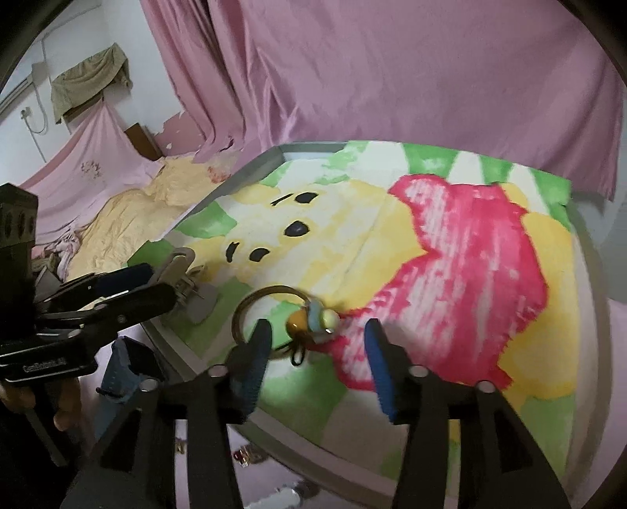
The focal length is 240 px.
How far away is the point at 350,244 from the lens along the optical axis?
0.183 meters

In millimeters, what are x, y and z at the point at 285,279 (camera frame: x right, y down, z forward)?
(-22, 11, 174)

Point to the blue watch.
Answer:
[118, 368]

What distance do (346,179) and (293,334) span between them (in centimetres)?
16.9

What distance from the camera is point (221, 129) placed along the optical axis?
4.362 ft

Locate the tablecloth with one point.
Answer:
[251, 482]

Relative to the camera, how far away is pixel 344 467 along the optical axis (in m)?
0.082

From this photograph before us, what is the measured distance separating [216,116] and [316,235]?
5.025 ft

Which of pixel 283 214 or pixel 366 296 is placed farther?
pixel 283 214

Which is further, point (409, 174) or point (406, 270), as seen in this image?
point (409, 174)

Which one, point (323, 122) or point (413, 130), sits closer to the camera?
point (413, 130)

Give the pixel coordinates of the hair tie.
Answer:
(270, 309)

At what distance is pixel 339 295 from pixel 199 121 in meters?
1.779

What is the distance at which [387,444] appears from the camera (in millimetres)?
91

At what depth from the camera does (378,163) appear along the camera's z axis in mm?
220

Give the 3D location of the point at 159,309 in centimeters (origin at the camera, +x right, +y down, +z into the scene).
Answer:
(-8.9, 2.6, 11.5)

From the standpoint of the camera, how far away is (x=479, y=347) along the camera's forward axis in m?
0.109

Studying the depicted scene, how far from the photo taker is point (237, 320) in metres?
0.156

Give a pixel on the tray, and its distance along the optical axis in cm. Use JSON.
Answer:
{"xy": [180, 352], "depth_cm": 13.2}

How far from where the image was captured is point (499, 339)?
0.107 metres

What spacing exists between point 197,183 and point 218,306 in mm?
1257
